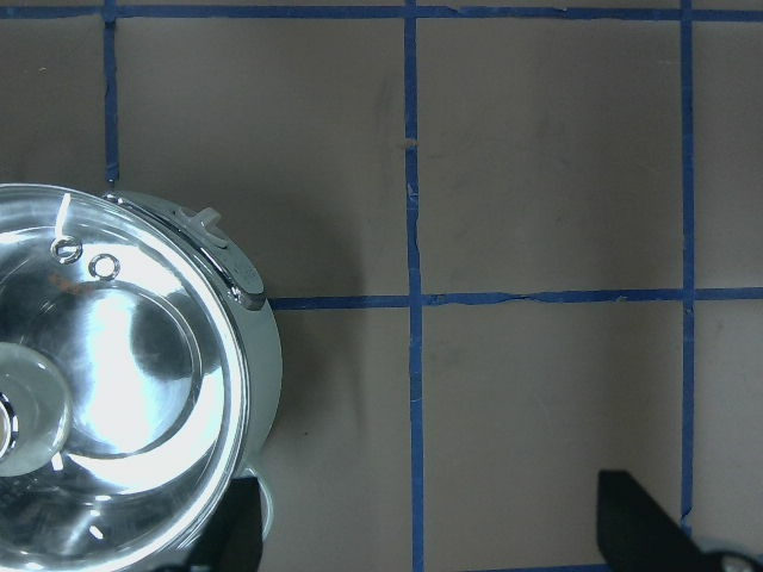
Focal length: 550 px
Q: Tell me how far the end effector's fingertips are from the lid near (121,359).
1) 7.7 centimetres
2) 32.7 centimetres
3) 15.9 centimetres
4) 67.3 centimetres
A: 2)
